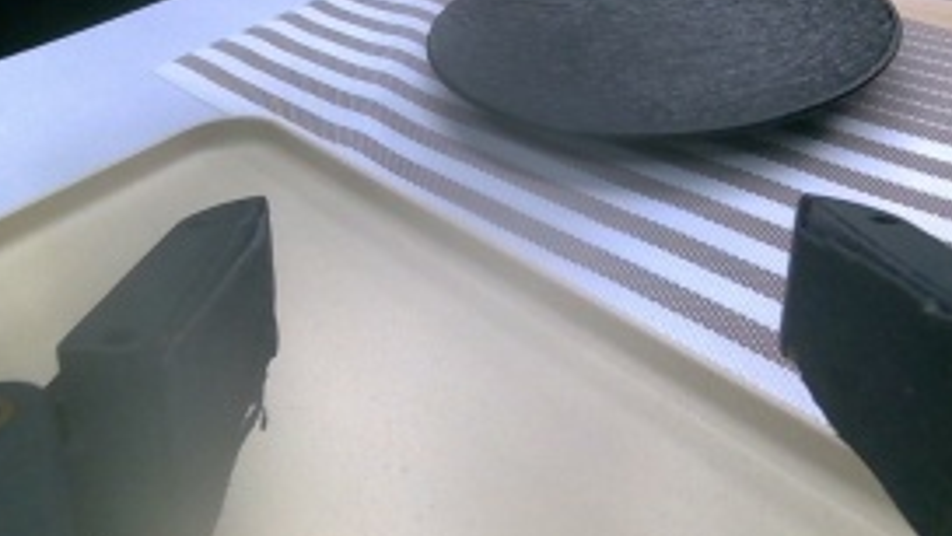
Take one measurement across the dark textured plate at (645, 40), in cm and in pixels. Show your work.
Actual size ≈ 19.9 cm
Edge pixels: (432, 38), (897, 38)
Size in the image = 897 - 432 = 465 px
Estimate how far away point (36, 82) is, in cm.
43.4
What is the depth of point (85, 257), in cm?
28.8
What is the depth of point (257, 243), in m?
0.086
